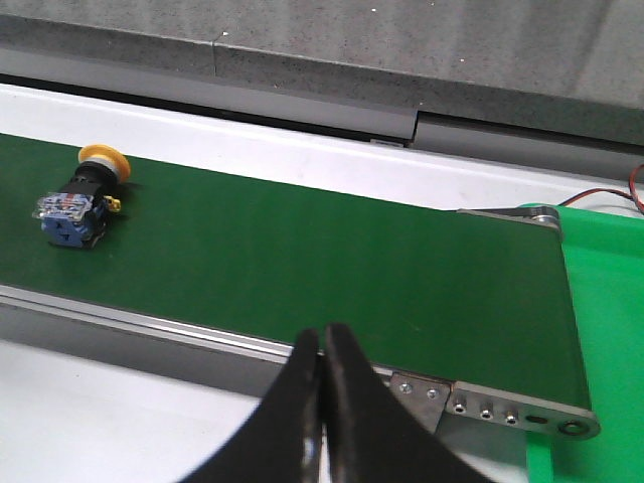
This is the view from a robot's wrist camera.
Less than 54 inches between the lens and point (334, 130)?
1: Yes
2: No
1

Depth-wise, point (489, 349) or point (444, 183): which comes first?
1: point (489, 349)
2: point (444, 183)
1

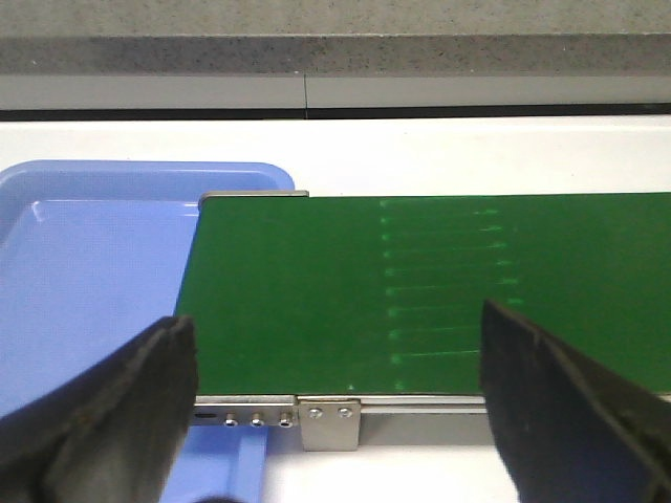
Less than 10 inches between the lens and point (536, 50)?
1: Yes
2: No
2

Depth-wise, point (131, 469) or point (502, 101): which comes first?
1: point (131, 469)
2: point (502, 101)
1

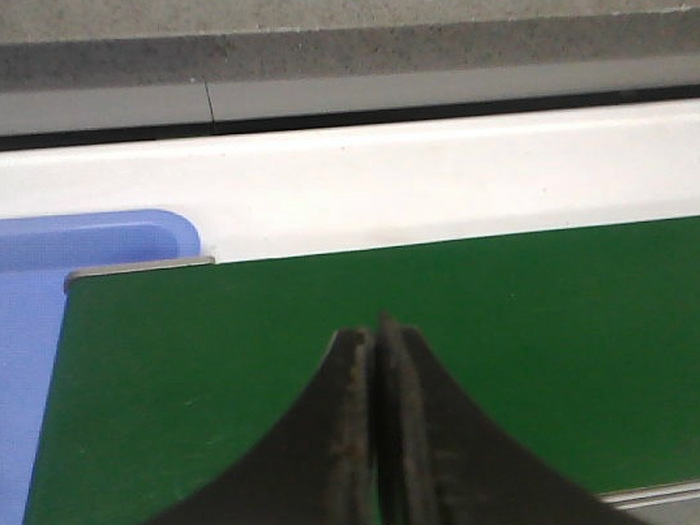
Less than 10 inches between the lens and point (640, 18)?
1: Yes
2: No
2

Depth-wise, point (232, 279) or point (26, 18): which comes first?
1: point (26, 18)
2: point (232, 279)
2

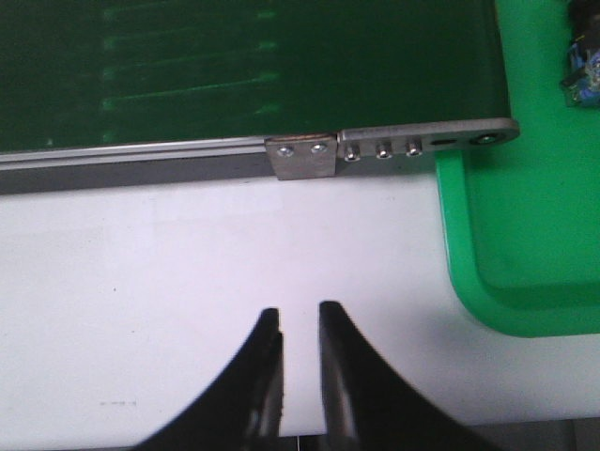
Less than 4 inches between the lens and point (516, 144)?
1: No
2: Yes
1

Depth-wise, point (188, 294) or point (321, 38): which comes first?
1: point (188, 294)
2: point (321, 38)
2

